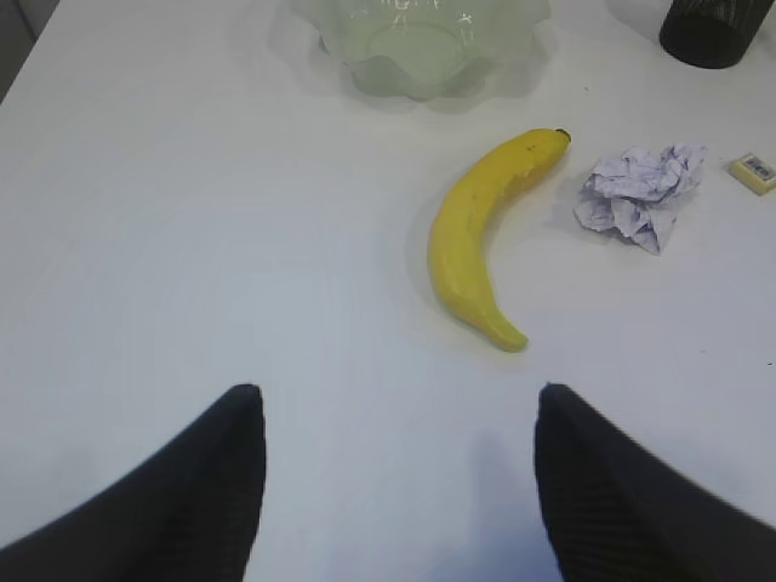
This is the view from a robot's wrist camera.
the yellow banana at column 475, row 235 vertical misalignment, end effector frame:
down by 45 mm
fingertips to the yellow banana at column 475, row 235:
277 mm
